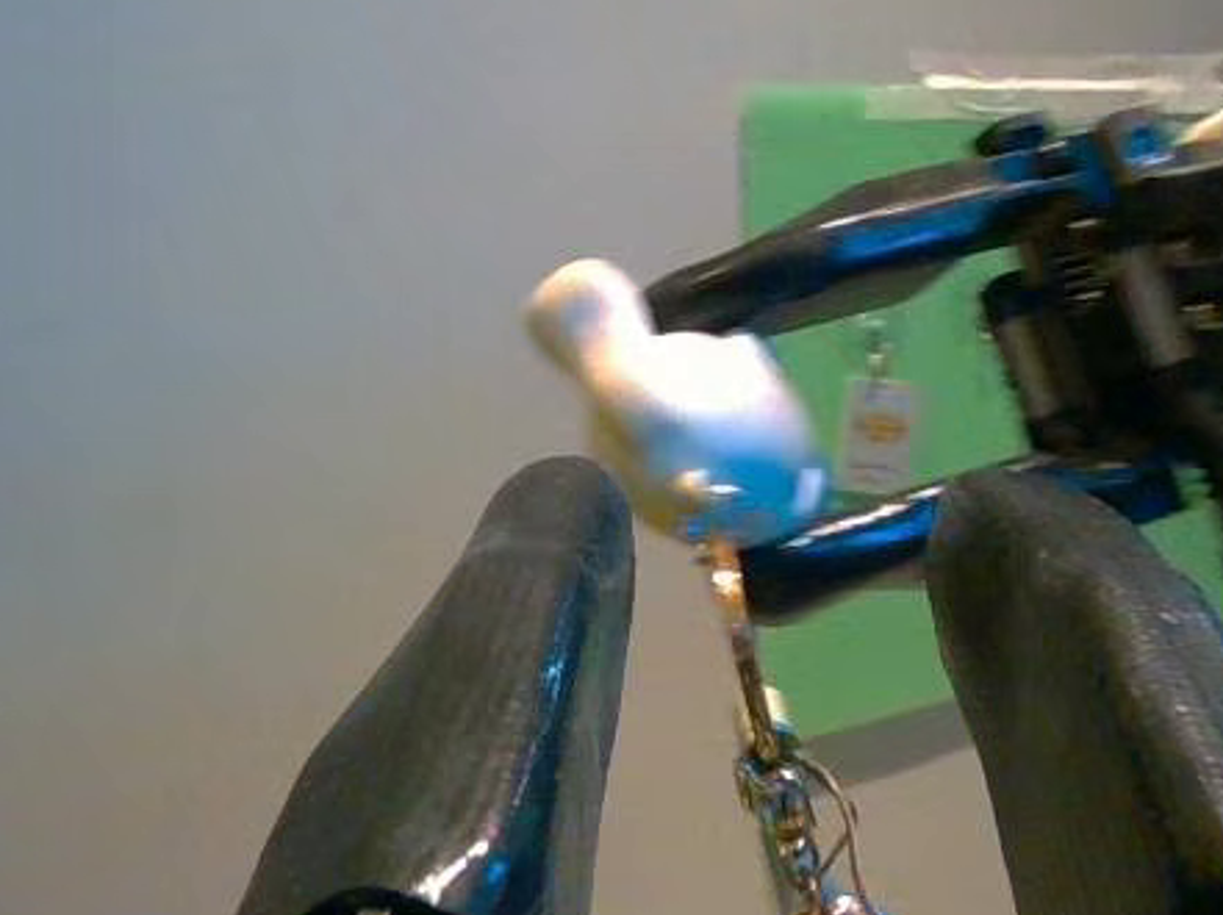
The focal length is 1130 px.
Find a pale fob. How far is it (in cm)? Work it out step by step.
Pixel: (697, 417)
Edges: (595, 448), (764, 347)
Apparent size = √((764 − 595)² + (448 − 347)²) = 197 px
True size ≈ 2.6 cm
Depth = focal length × true size / apparent size = 1130 × 2.6 / 197 = 14.9 cm
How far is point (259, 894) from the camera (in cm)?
6.0
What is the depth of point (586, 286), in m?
0.15
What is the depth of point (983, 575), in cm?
9.2
